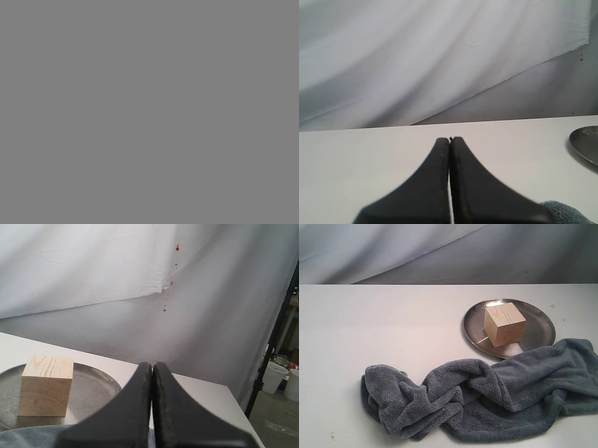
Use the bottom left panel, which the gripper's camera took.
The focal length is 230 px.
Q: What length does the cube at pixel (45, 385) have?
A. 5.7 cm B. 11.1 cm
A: B.
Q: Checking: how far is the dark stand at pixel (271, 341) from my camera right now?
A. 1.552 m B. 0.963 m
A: B.
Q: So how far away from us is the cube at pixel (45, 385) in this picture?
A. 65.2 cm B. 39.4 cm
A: B.
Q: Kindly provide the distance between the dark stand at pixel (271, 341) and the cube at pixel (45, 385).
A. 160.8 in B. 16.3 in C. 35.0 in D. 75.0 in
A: C.
